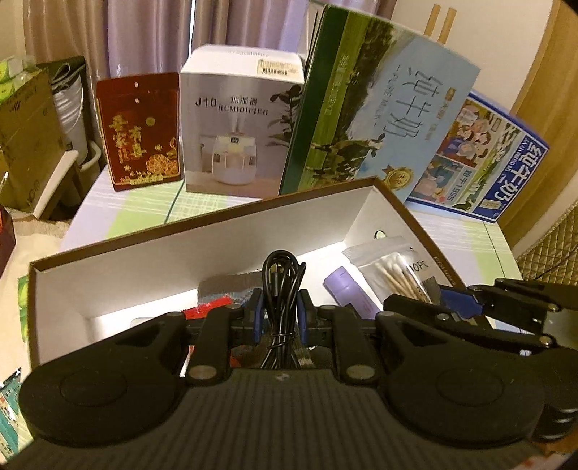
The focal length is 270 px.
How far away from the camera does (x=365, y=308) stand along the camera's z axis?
275 millimetres

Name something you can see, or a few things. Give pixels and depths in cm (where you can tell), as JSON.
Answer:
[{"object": "coiled black cable", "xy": [281, 286]}, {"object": "purple tube", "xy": [346, 289], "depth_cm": 28.3}, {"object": "white humidifier box", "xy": [238, 127], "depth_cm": 29.0}]

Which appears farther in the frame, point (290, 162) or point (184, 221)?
point (290, 162)

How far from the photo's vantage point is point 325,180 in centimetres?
35.8

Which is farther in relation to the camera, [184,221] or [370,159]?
[370,159]

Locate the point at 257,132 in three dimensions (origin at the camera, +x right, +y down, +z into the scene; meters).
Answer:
(-0.030, -0.112, 0.297)

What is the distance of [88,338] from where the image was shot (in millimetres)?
208

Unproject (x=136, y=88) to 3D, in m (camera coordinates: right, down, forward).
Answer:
(-0.168, -0.161, 0.244)

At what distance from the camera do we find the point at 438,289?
15.4 cm

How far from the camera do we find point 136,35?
0.839m

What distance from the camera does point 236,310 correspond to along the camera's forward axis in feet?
0.338

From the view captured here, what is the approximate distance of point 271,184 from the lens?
363 mm

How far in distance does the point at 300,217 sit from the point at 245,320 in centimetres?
16.7

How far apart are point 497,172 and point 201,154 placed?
19.64 inches

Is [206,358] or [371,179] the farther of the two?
[371,179]

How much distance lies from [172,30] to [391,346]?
4.191ft

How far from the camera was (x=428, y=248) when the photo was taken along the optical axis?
23.2 centimetres

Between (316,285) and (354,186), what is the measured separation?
0.124 m
